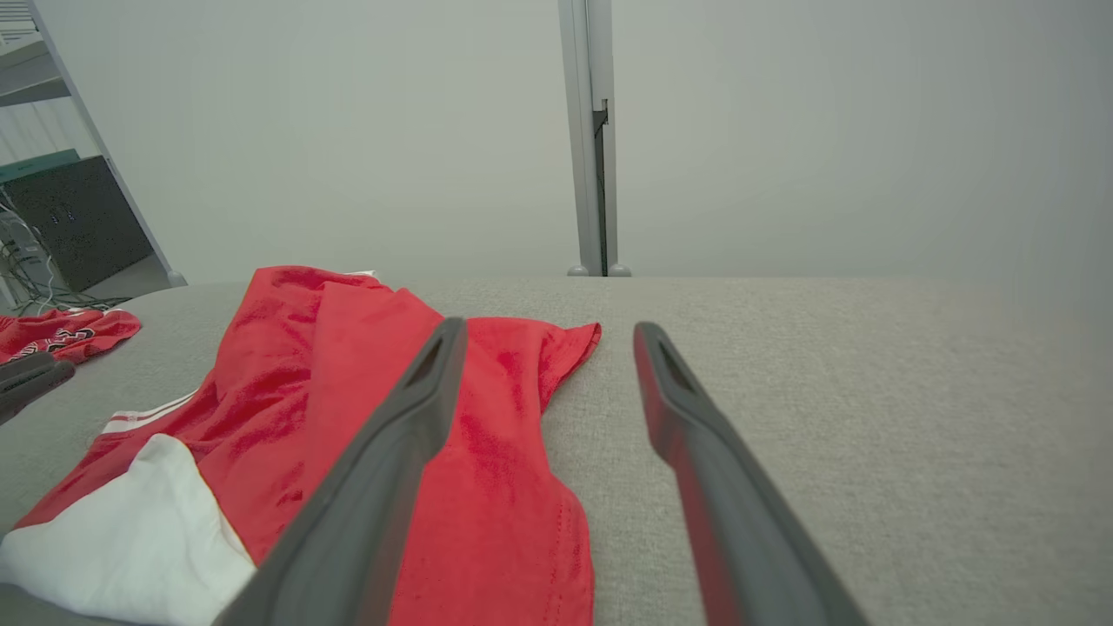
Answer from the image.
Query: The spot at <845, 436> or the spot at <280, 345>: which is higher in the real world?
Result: The spot at <280, 345>
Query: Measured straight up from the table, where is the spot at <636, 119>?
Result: ~11.2 cm
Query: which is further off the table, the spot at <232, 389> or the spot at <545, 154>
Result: The spot at <545, 154>
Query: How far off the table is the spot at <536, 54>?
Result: ~20.4 cm
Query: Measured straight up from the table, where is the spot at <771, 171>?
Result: ~3.4 cm
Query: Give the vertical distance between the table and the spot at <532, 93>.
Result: ~15.6 cm
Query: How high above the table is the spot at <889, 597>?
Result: ~0.0 cm
